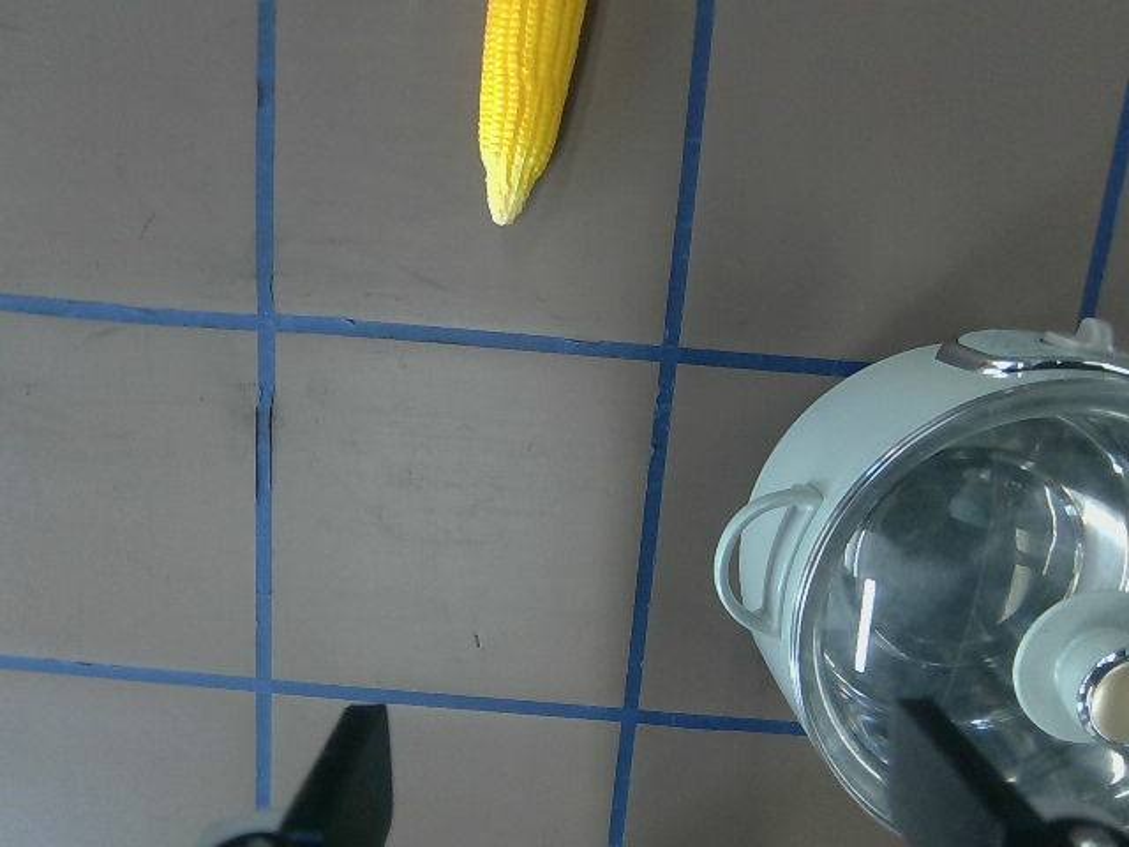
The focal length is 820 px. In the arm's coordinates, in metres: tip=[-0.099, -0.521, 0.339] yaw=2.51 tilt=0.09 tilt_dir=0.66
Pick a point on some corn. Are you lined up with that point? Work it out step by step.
Corn: pixel (526, 97)
Where the gripper would land: (604, 411)
Offset right in the picture ≈ -0.041 m
Offset up in the picture ≈ 0.172 m
Picture right, in the arm's axes = (cos(yaw), sin(yaw)) = (cos(2.51), sin(2.51)) = (-0.807, 0.590)
Picture up, in the arm's axes = (-sin(yaw), cos(yaw)) = (-0.590, -0.807)
Move = offset right * picture right + offset up * picture up = -0.041 * (-0.807, 0.590) + 0.172 * (-0.590, -0.807) = (-0.068, -0.163) m
Target = tip + move = (-0.099, -0.521) + (-0.068, -0.163) = (-0.167, -0.684) m
Distance to move = sqrt((-0.068)^2 + (-0.163)^2) = 0.177 m
Lined up (within 0.02 m)? 0.177 >= 0.02, so no
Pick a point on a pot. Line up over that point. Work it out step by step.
Pot: pixel (847, 443)
Where the gripper would land: (604, 411)
Offset right in the picture ≈ 0.114 m
Offset up in the picture ≈ 0.003 m
Picture right, in the arm's axes = (cos(yaw), sin(yaw)) = (cos(2.51), sin(2.51)) = (-0.807, 0.590)
Picture up, in the arm's axes = (-sin(yaw), cos(yaw)) = (-0.590, -0.807)
Move = offset right * picture right + offset up * picture up = 0.114 * (-0.807, 0.590) + 0.003 * (-0.590, -0.807) = (-0.094, 0.065) m
Target = tip + move = (-0.099, -0.521) + (-0.094, 0.065) = (-0.193, -0.456) m
Distance to move = sqrt((-0.094)^2 + 0.065^2) = 0.114 m
Lined up to begin with (within 0.02 m)? 0.114 >= 0.02, so no
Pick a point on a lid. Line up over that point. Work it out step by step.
Lid: pixel (953, 565)
Where the gripper would land: (604, 411)
Offset right in the picture ≈ 0.190 m
Offset up in the picture ≈ -0.075 m
Picture right, in the arm's axes = (cos(yaw), sin(yaw)) = (cos(2.51), sin(2.51)) = (-0.807, 0.590)
Picture up, in the arm's axes = (-sin(yaw), cos(yaw)) = (-0.590, -0.807)
Move = offset right * picture right + offset up * picture up = 0.190 * (-0.807, 0.590) + (-0.075) * (-0.590, -0.807) = (-0.109, 0.173) m
Target = tip + move = (-0.099, -0.521) + (-0.109, 0.173) = (-0.208, -0.348) m
Distance to move = sqrt((-0.109)^2 + 0.173^2) = 0.204 m
Lined up to begin with (within 0.02 m)? 0.204 >= 0.02, so no
